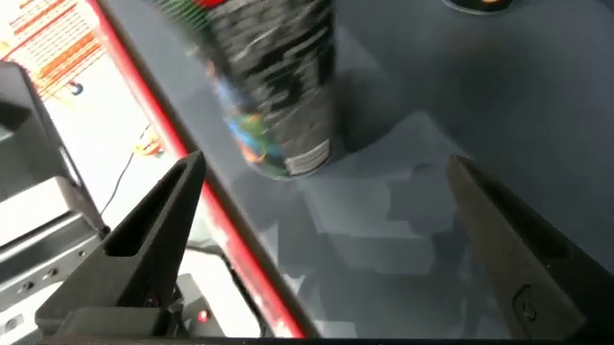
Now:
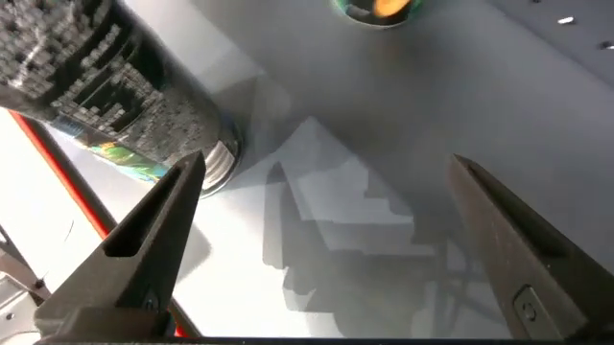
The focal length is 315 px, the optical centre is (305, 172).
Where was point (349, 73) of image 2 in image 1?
[457, 73]
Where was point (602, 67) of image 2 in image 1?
out of view
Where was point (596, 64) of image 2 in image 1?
out of view
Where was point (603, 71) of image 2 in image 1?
out of view
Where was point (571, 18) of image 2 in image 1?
out of view
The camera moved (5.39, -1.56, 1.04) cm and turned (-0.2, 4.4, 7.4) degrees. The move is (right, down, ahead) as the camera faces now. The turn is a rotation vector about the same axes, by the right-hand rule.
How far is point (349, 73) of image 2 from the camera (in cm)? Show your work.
Match in image 1: (457, 73)
Lens distortion: small
Corrected for the turn = (457, 73) rotated by (0.2, -4.4, -7.4) degrees = (415, 58)
Parallax in x = 415 - 349 = 66 px
Pixels from centre = 415 - 305 = 110 px
Depth = (focal length · move right - pixels from centre · move ahead) / parallax = (315 · 5.39 - 110 · 1.04) / 66 = (1697.85 - 114.4) / 66 = 1583.45 / 66 = 24.0 cm
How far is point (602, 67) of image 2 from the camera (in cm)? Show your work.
Match in image 1: out of view, so can't triangulate
Depth by eye ≈ 21.8 cm
